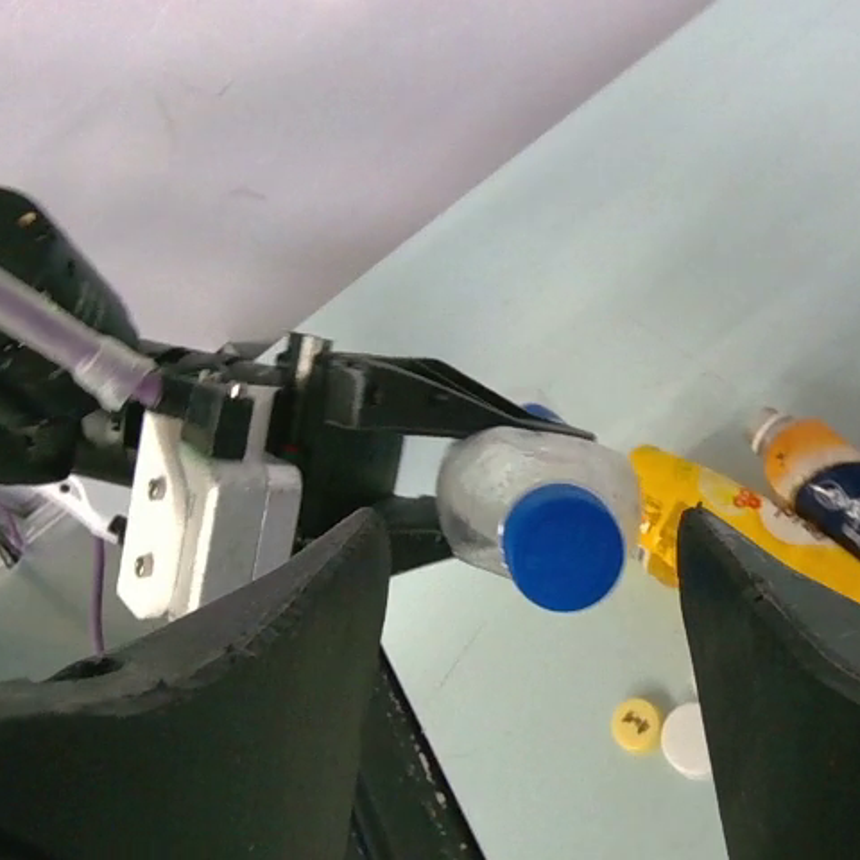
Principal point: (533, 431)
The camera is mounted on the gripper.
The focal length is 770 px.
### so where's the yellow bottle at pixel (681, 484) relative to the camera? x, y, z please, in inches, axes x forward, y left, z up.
(18.1, -3.5, -1.3)

